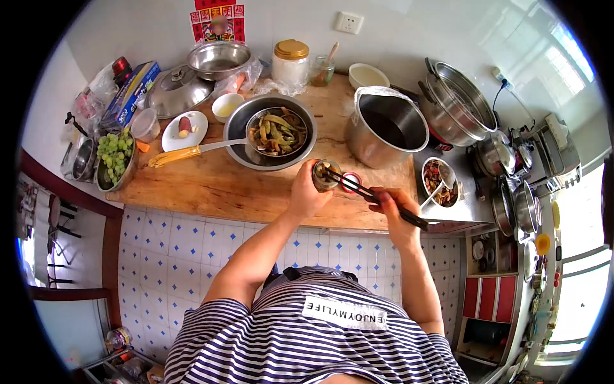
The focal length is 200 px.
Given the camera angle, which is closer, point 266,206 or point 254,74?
point 266,206

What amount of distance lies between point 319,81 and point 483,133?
2.332ft

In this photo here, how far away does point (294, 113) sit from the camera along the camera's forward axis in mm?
550

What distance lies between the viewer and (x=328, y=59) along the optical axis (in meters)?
0.58

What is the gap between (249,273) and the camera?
0.32 meters

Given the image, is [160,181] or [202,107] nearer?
[160,181]

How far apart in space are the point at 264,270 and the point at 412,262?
275 mm

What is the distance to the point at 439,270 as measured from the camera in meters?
1.46

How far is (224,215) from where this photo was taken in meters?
0.48

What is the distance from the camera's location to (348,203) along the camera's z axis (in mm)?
557

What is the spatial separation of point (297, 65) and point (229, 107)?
0.918 feet

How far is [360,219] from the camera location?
55.4 cm

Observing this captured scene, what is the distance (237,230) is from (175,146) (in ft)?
3.02

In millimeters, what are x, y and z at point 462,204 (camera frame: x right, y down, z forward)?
(642, 16, 692)

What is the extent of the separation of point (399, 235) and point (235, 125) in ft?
1.59

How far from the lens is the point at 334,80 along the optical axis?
2.226 ft

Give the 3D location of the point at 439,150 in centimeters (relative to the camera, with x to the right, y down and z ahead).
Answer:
(57.1, -23.2, 76.4)

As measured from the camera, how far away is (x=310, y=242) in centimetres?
136.8

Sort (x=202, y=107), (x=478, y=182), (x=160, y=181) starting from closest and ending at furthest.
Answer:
1. (x=160, y=181)
2. (x=202, y=107)
3. (x=478, y=182)

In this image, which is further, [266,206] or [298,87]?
[298,87]

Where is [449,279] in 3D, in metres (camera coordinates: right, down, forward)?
(1.226, 0.731, 1.403)

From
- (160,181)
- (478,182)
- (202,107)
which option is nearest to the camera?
(160,181)

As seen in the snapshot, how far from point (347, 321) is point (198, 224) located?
4.536ft
